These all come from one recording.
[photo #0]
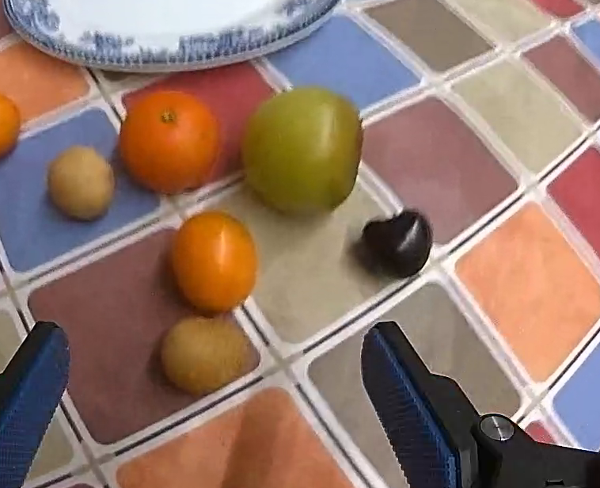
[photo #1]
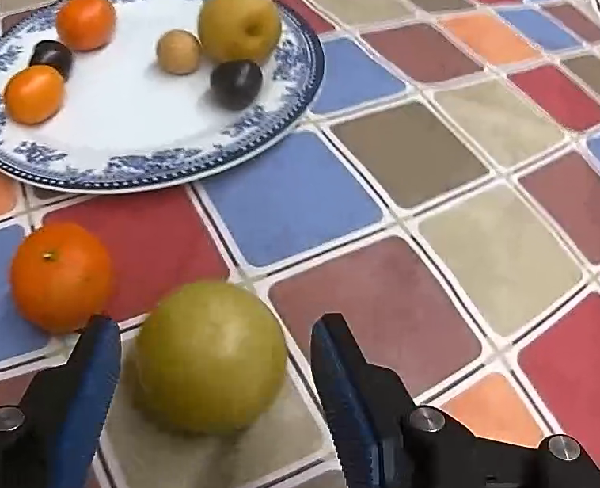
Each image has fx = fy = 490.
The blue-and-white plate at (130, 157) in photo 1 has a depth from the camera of 21.7 cm.
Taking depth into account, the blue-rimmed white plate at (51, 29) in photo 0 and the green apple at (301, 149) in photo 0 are 16.1 cm apart.
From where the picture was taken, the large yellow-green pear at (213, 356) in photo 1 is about 13.2 cm away.
